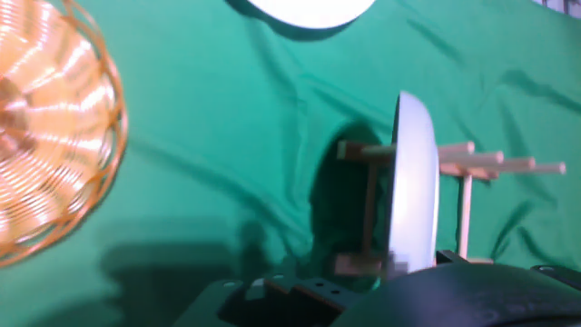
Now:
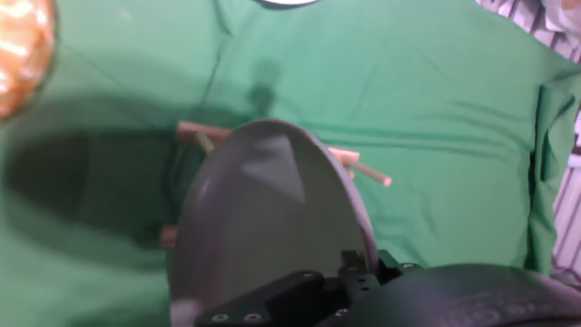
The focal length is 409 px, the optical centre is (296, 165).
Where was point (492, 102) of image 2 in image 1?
[537, 77]
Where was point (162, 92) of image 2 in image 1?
[233, 148]
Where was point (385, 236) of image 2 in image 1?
[486, 242]
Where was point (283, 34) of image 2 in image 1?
[331, 62]
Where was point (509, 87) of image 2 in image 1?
[546, 60]
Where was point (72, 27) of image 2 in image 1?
[134, 105]
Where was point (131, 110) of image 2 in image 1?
[207, 175]
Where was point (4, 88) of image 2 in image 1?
[81, 182]
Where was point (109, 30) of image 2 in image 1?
[170, 99]
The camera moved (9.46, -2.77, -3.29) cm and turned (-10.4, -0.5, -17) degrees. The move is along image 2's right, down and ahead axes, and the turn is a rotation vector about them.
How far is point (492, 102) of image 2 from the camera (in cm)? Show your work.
Match in image 1: (537, 77)
Lens distortion: small
With the camera's turn undone = (537, 77) rotated by (10.4, 0.5, 17) degrees = (579, 76)
Parallax in x = 579 - 492 = 87 px
Pixels from centre = 579 - 296 = 283 px
Depth = (focal length · move right - pixels from centre · move ahead) / parallax = (409 · 9.46 - 283 · (-3.29)) / 87 = (3869.14 - (-931.07)) / 87 = 4800.21 / 87 = 55.2 cm
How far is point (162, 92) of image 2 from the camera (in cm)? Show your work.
Match in image 1: (233, 148)
Lens distortion: small
With the camera's turn undone = (233, 148) rotated by (10.4, 0.5, 17) degrees = (254, 56)
Parallax in x = 254 - 162 = 92 px
Pixels from centre = 254 - 296 = -42 px
Depth = (focal length · move right - pixels from centre · move ahead) / parallax = (409 · 9.46 - (-42) · (-3.29)) / 92 = (3869.14 - 138.18) / 92 = 3730.96 / 92 = 40.6 cm
